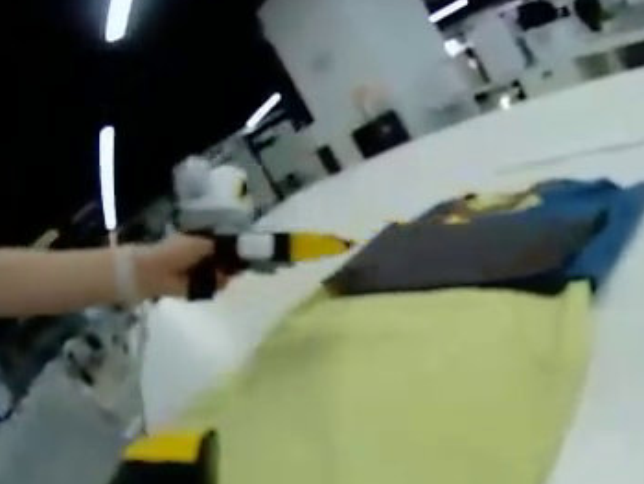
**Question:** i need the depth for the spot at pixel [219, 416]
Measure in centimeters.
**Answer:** 35.7cm

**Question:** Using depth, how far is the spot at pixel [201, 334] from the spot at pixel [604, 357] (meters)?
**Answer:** 0.665m

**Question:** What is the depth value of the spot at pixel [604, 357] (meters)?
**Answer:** 0.154m

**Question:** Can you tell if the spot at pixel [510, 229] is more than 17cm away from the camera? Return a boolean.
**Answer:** true

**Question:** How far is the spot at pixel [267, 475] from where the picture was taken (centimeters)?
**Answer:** 23.6cm

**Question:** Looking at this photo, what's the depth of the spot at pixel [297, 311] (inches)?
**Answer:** 18.4in

